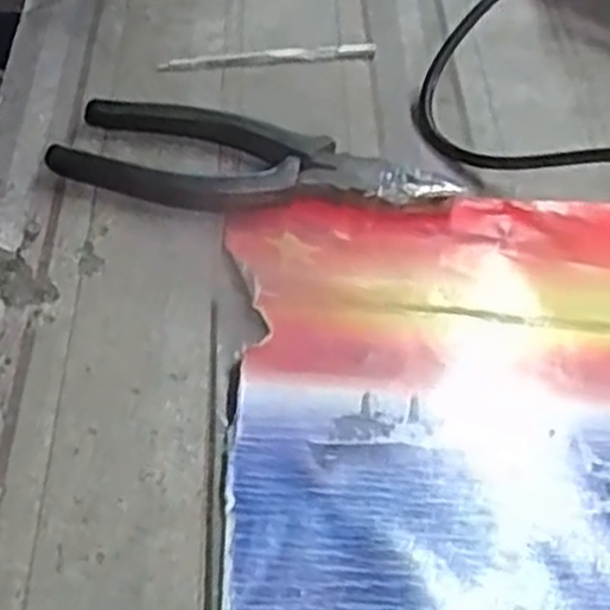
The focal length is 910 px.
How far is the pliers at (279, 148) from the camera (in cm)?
38.5
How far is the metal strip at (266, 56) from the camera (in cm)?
44.9
